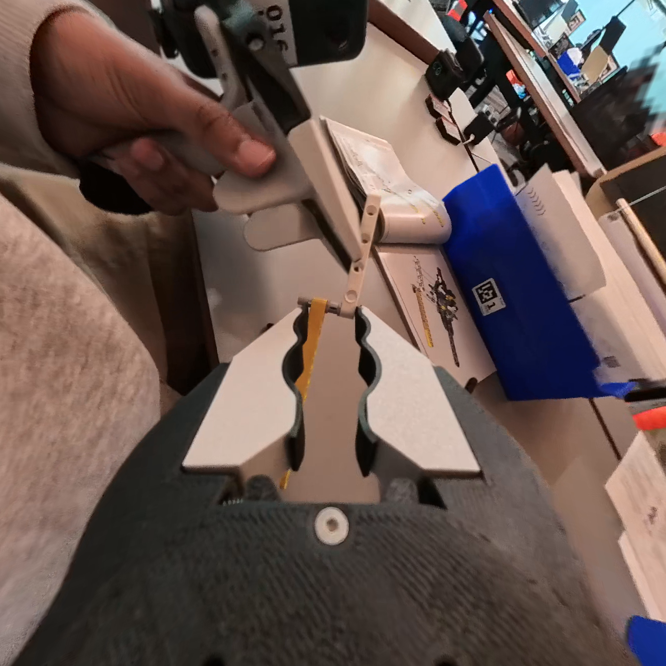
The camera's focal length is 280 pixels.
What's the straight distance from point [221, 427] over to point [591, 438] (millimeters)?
The segment joining point [221, 427] and point [591, 438] has a length of 578 millimetres.
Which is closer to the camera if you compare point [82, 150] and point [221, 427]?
Of point [82, 150] and point [221, 427], nearest the camera position is point [221, 427].
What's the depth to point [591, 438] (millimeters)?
Measured from the camera, point [591, 438] is 433 millimetres away.
